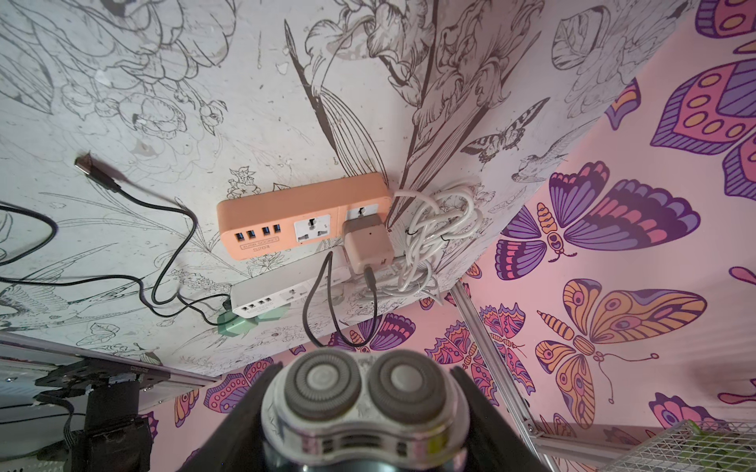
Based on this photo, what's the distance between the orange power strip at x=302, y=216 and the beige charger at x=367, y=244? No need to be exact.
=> Roughly 7 centimeters.
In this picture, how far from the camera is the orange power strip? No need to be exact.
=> Maybe 24 centimeters.
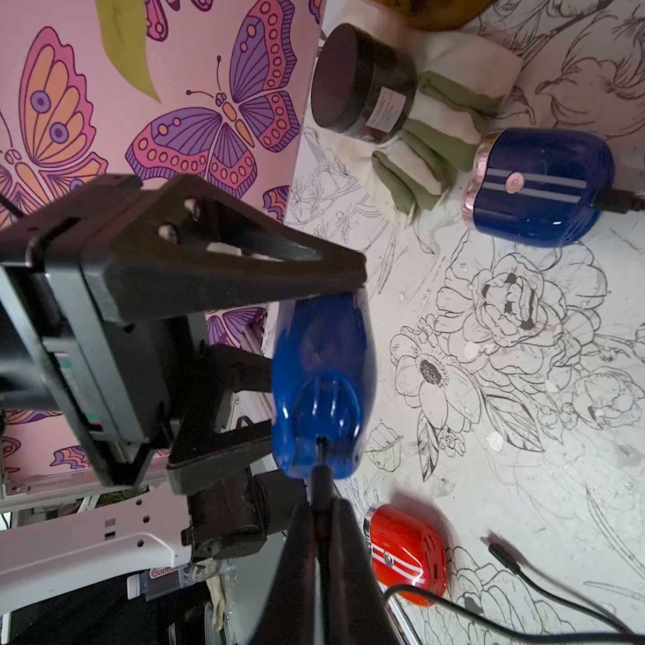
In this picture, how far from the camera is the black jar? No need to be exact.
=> Maybe 27 centimeters.
